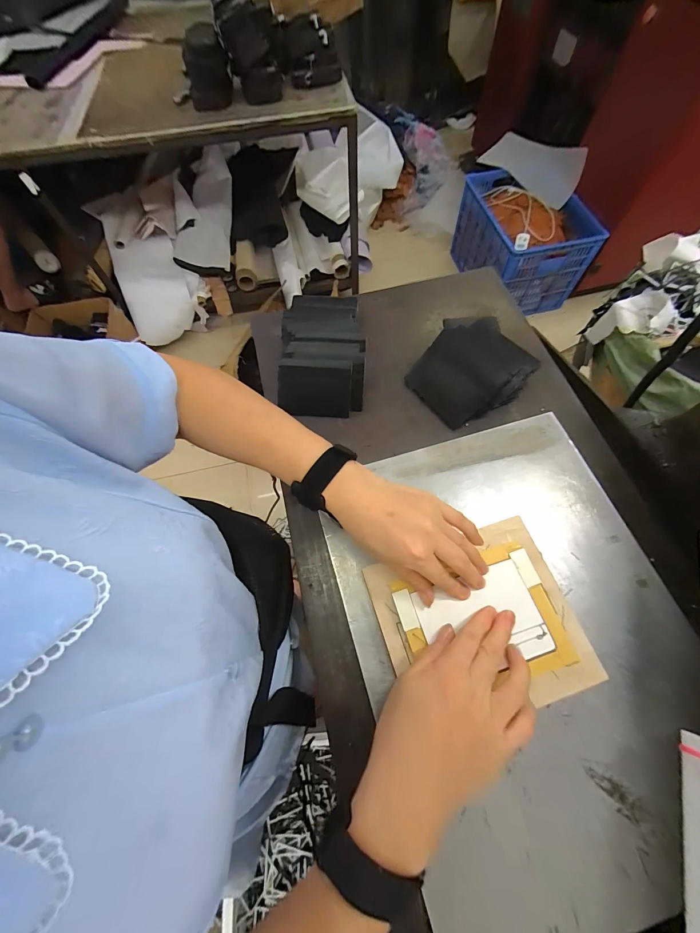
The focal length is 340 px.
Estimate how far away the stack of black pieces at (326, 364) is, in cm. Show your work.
Edge pixels: (321, 297), (321, 417)
Actual size ≈ 17.4 cm
Size in pixels = 417 - 297 = 120 px
Distance = focal length · actual size / size in pixels = 340 · 17.4 / 120 = 49.3 cm
